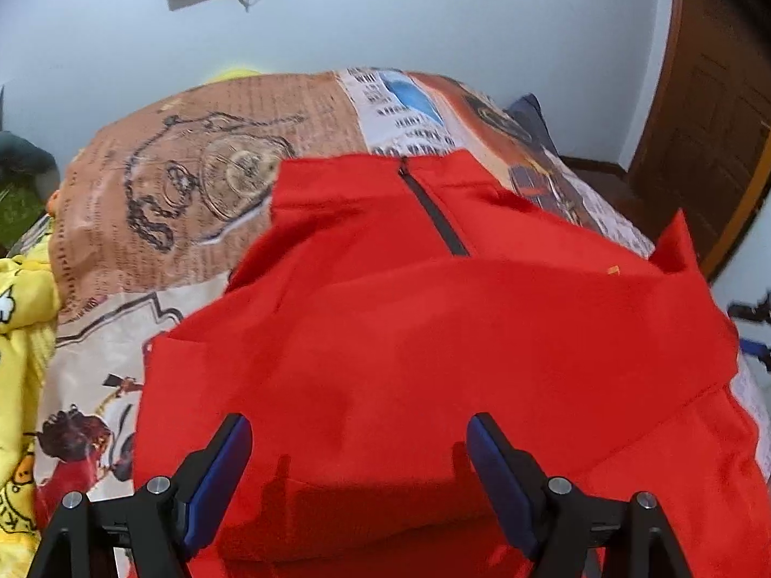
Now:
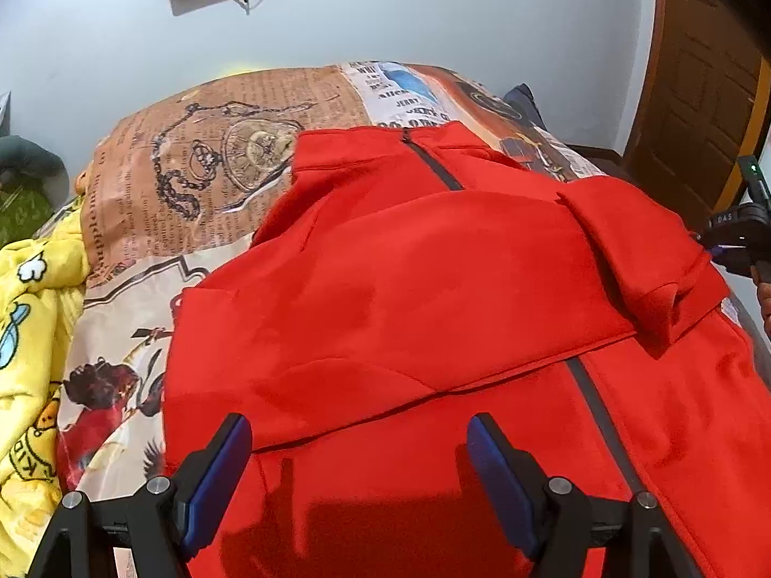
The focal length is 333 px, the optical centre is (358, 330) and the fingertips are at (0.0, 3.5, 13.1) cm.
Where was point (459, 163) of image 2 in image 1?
[462, 209]
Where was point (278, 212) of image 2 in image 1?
[255, 256]
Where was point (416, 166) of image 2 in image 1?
[411, 211]
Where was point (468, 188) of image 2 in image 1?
[469, 247]
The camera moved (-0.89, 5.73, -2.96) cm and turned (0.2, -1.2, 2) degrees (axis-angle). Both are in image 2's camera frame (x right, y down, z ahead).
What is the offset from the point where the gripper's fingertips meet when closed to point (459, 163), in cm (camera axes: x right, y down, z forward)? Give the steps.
In image 1: (462, 209)
Lens distortion: too large to triangulate
Estimated depth ≈ 26.2 cm
Right of the camera ≈ 9.1 cm
Down from the camera ≈ -15.0 cm
Offset = (right, down, depth) - fingertips = (9.1, -15.0, 26.2) - (0.0, 3.5, 13.1) = (9.1, -18.5, 13.1) cm
If I closed now, would that point be between the fingertips? no
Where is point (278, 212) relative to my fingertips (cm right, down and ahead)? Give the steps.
In image 1: (255, 256)
Lens distortion: too large to triangulate
Estimated depth ≈ 31.9 cm
Right of the camera ≈ -8.2 cm
Down from the camera ≈ -12.1 cm
Offset = (right, down, depth) - fingertips = (-8.2, -12.1, 31.9) - (0.0, 3.5, 13.1) = (-8.2, -15.6, 18.8) cm
If I closed now, would that point be between the fingertips? no
